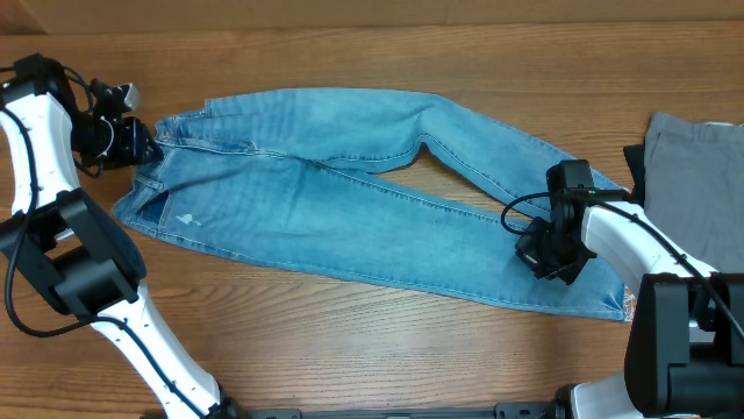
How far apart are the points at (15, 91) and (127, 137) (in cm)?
18.0
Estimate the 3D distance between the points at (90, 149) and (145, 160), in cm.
8.7
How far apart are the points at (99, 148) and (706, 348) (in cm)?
78.1
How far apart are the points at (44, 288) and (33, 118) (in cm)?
20.1
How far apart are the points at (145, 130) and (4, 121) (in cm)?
24.2
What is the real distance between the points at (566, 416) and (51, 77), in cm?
78.4
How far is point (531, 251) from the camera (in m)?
0.823
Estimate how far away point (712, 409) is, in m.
0.455
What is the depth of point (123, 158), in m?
0.796
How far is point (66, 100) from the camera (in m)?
0.672
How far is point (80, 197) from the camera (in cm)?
52.7
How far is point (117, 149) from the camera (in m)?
0.796
